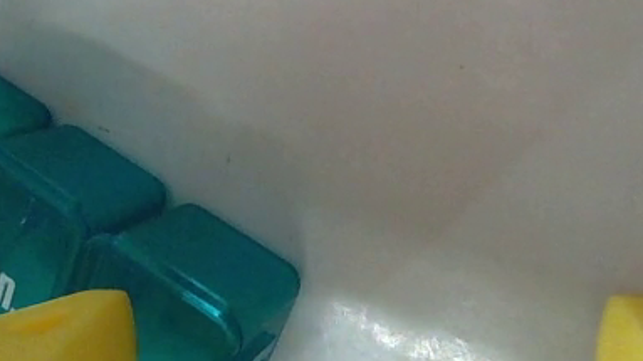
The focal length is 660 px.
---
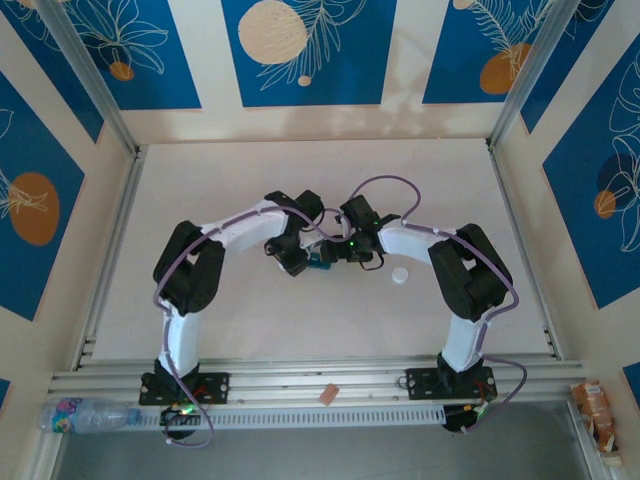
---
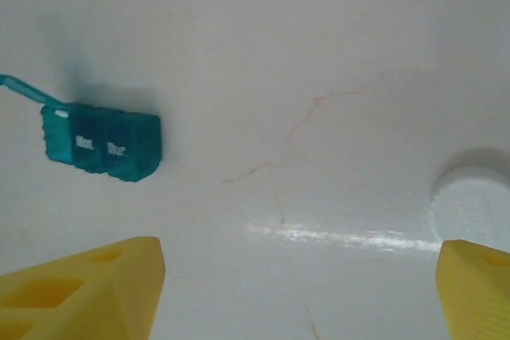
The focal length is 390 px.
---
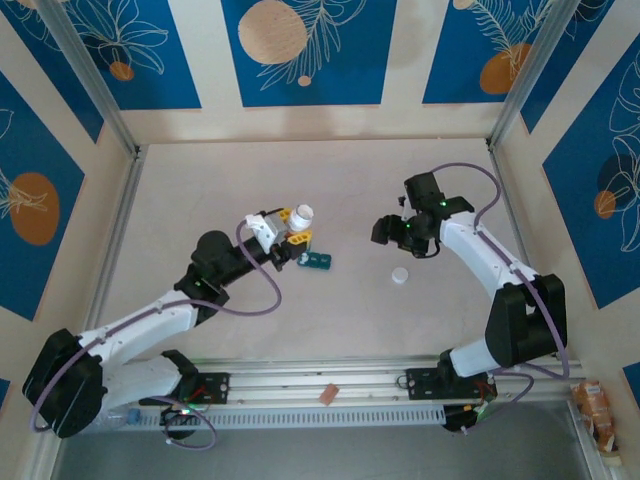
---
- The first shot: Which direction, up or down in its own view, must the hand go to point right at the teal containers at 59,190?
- Up
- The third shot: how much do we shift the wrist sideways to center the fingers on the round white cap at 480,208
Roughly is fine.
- Right by 8 centimeters
